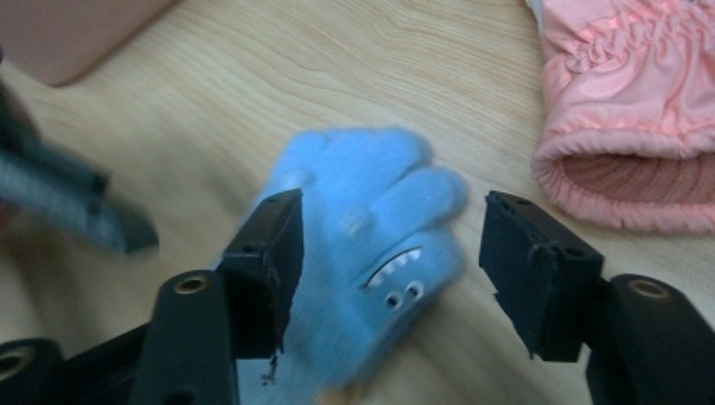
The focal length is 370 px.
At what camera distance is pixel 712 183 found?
0.360ft

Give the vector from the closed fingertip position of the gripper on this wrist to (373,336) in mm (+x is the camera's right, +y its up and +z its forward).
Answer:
(-3, -38, 8)

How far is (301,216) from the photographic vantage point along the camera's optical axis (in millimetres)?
102

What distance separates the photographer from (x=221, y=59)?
0.742ft

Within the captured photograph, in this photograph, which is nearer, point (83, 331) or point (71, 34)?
point (83, 331)

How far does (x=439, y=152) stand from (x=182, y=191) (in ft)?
0.420

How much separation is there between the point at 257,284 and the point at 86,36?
10.21 inches

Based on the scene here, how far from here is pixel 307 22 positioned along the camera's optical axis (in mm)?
223

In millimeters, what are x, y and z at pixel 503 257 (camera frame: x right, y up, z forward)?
(34, -13, 86)

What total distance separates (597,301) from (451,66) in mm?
143

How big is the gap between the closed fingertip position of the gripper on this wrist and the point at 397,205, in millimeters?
29

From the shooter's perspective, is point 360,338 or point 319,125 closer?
point 360,338

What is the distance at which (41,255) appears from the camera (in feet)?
0.618

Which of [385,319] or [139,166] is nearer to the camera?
[385,319]

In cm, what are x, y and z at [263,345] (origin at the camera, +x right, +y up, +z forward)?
(-1.9, -2.9, 7.5)

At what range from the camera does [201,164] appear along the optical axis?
0.191m

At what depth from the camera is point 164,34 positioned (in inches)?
9.97

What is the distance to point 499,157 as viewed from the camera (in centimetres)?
15.3

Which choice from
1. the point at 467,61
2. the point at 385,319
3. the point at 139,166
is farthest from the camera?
the point at 139,166

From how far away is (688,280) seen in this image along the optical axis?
0.118m

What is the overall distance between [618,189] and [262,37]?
205mm

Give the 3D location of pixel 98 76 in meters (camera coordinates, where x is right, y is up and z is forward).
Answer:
(-0.176, 0.085, 0.248)

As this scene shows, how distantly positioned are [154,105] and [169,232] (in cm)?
9.2

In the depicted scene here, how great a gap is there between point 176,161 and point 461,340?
16.6cm

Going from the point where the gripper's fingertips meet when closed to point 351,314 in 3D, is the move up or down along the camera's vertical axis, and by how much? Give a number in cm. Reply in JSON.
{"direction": "down", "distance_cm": 3.2}

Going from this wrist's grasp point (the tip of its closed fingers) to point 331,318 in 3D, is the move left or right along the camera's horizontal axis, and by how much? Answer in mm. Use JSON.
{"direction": "left", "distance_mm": 18}

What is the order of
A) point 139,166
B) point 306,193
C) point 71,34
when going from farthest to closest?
point 71,34 → point 139,166 → point 306,193
